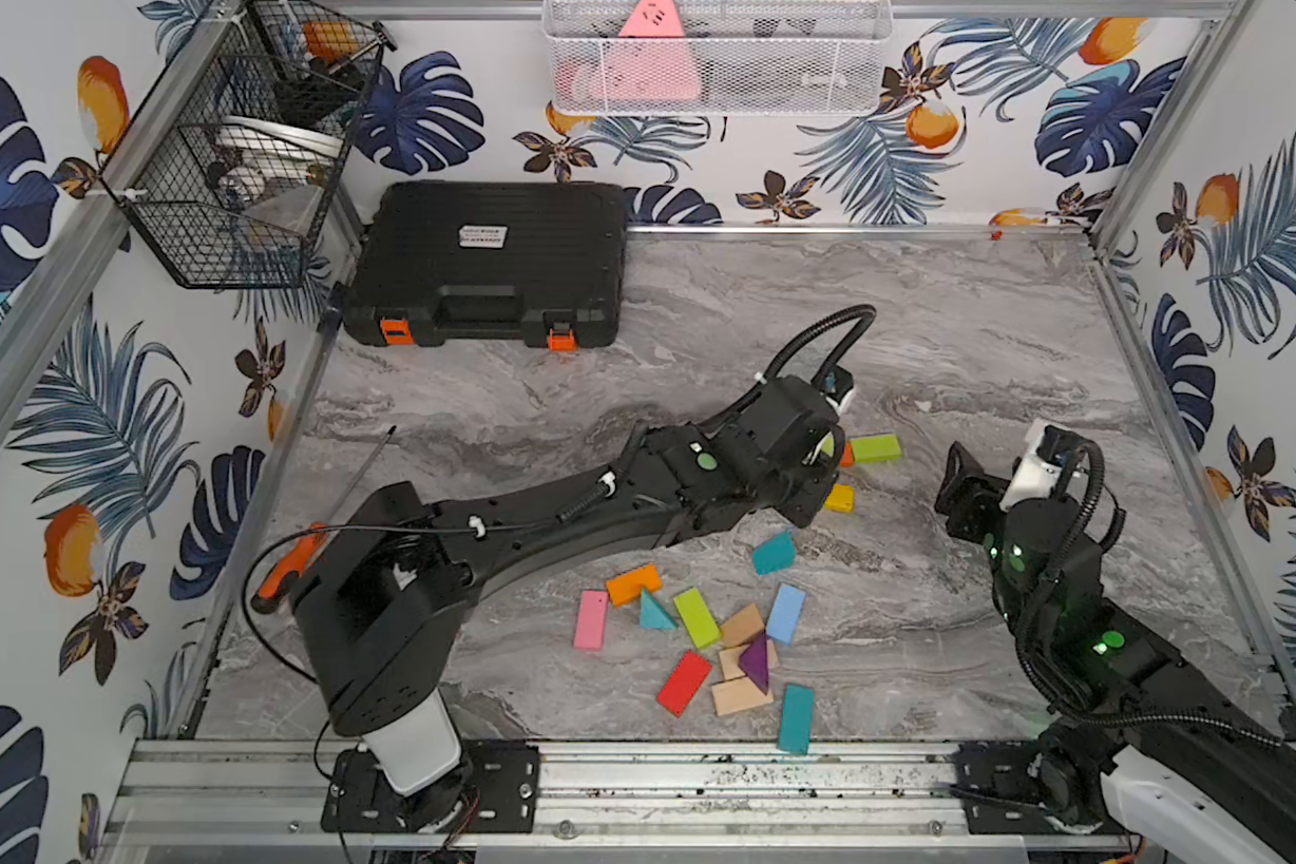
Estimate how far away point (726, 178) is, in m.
1.210
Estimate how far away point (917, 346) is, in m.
1.111
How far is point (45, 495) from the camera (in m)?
0.673
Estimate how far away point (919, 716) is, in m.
0.808
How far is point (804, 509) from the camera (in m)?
0.734
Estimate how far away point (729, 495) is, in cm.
59.6
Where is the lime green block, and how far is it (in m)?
(704, 631), 0.849 m
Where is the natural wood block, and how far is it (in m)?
(734, 694), 0.811 m
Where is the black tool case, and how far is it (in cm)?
(456, 264), 112.1 cm
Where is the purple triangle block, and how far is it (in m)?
(755, 658), 0.808 m
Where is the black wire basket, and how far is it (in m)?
(229, 174), 0.848 m
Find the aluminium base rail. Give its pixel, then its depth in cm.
(896, 795), 77.3 cm
